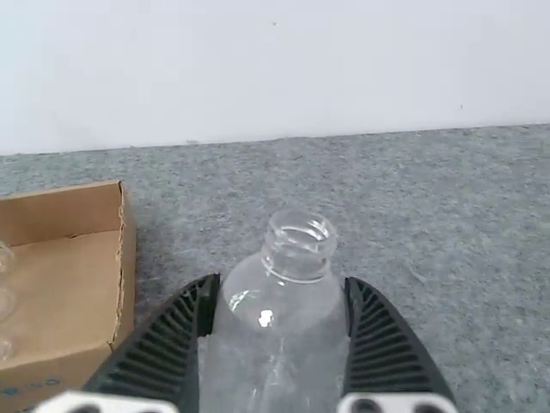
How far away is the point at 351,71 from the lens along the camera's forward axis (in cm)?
44.3

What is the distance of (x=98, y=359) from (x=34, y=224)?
0.170 m

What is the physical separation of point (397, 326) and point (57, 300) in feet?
0.957

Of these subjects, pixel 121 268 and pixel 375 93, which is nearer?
pixel 121 268

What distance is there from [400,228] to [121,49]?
0.332m

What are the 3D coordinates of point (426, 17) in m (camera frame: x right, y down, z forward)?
(0.152, -0.202, 0.413)

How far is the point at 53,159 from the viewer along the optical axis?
1.473 feet

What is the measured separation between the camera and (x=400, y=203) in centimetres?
39.8

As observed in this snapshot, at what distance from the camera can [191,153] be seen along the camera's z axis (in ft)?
1.512

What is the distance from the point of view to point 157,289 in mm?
316

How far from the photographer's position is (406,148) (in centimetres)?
47.3

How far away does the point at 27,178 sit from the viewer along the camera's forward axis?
1.382ft

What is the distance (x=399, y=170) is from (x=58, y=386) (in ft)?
1.210

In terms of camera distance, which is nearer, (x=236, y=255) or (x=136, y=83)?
(x=236, y=255)

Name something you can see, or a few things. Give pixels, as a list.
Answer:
- uncapped clear bottle (289, 313)

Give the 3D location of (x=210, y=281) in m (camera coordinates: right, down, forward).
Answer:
(-0.023, 0.023, 0.123)

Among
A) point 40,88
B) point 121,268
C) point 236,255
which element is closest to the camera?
point 121,268

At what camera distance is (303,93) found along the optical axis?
454mm
